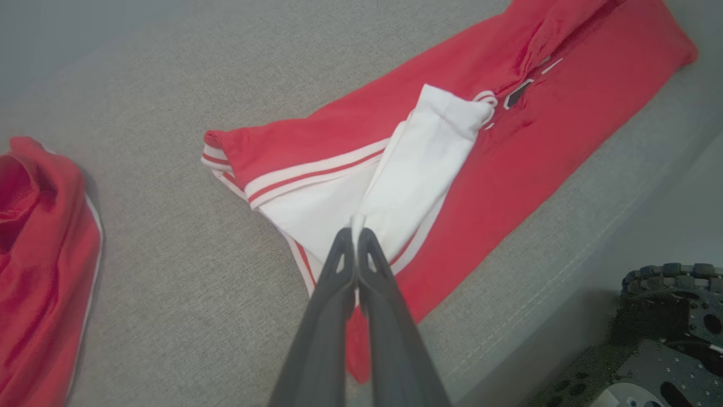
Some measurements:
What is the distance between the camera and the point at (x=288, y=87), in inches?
Approx. 9.0in.
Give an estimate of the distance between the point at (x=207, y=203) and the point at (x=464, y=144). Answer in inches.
Approx. 6.8in.
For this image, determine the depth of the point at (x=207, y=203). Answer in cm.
Approx. 19.3cm.
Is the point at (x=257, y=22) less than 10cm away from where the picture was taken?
No.
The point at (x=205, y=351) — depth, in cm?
Approx. 16.3cm.
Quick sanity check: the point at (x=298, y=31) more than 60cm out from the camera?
No.
